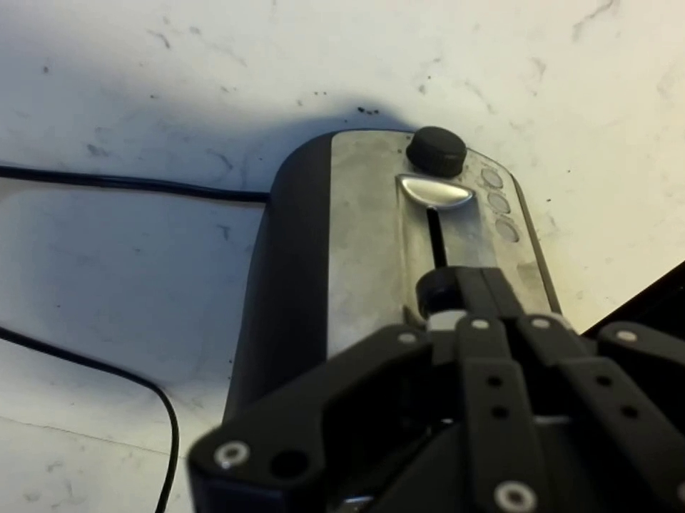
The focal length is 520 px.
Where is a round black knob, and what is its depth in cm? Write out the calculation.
Location: (434, 152)
Opposite edges: (410, 143), (464, 160)
Apparent size = √((464 − 410)² + (160 − 143)²) = 57 px
Actual size ≈ 2.7 cm
Depth = focal length × actual size ÷ apparent size = 520 × 2.7 ÷ 57 = 24.6 cm
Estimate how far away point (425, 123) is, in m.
0.29
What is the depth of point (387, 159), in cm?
24.8
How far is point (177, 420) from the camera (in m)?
0.48
